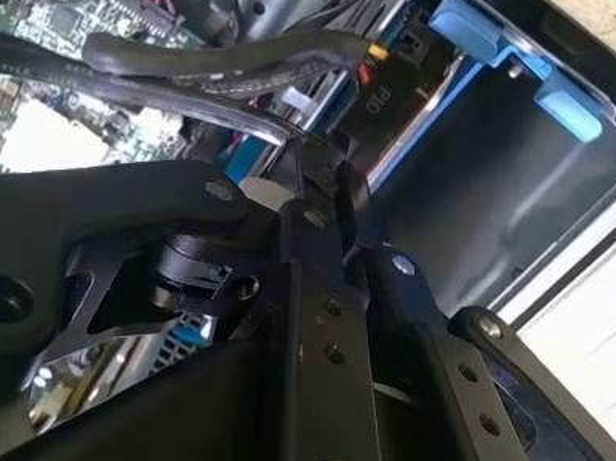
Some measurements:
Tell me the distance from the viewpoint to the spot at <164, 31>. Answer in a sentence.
The camera sees the spot at <164, 31> at a depth of 28.2 centimetres.
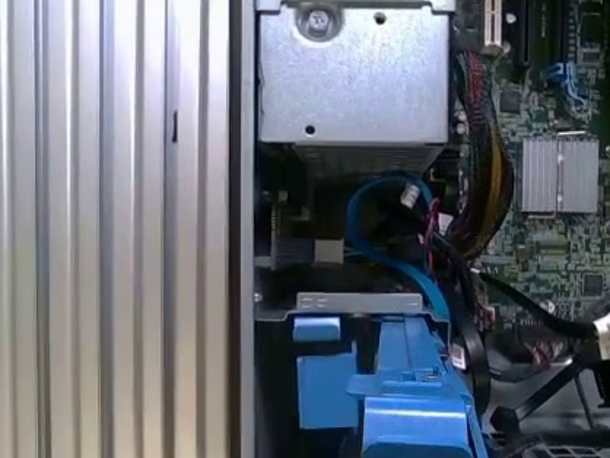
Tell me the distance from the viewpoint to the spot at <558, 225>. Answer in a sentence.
The camera sees the spot at <558, 225> at a depth of 32.5 centimetres.
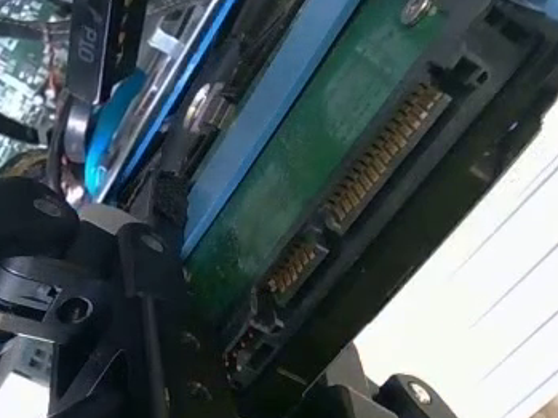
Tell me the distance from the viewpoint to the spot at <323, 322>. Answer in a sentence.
The camera sees the spot at <323, 322> at a depth of 10.1 centimetres.
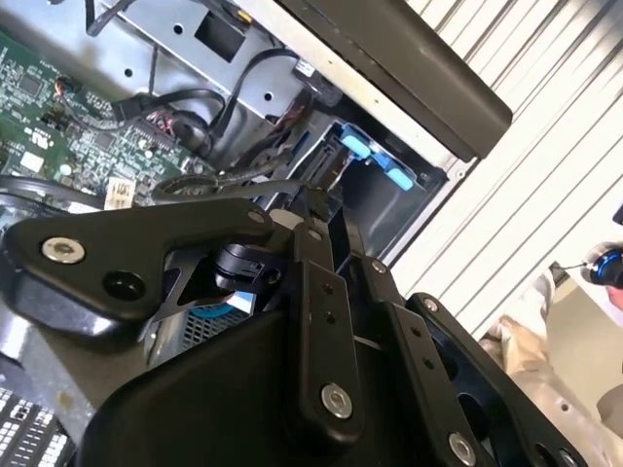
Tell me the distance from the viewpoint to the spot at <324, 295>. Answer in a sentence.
The camera sees the spot at <324, 295> at a depth of 8.8 centimetres.
